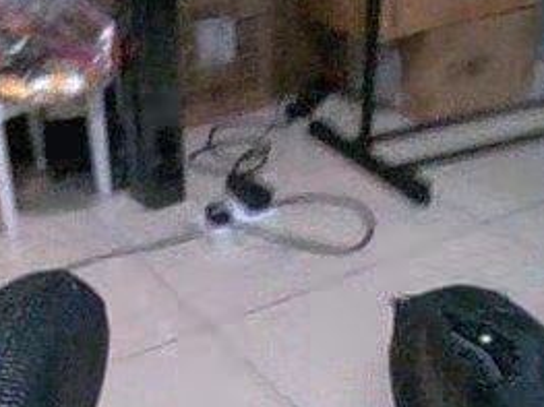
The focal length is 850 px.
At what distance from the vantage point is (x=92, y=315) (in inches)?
3.62

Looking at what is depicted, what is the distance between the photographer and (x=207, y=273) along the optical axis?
1.295 metres

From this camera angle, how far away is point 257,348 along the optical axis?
114.7 centimetres

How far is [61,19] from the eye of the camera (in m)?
1.284

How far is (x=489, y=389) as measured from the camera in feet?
0.250

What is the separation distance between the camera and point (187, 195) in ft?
4.965

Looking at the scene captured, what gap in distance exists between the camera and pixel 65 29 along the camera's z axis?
4.247 ft
